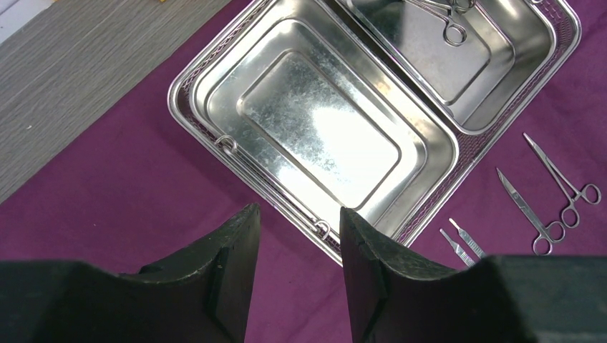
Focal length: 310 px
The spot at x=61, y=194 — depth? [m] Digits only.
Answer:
0.297
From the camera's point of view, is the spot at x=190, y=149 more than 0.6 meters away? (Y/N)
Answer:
N
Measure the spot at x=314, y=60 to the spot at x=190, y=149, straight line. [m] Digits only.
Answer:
0.161
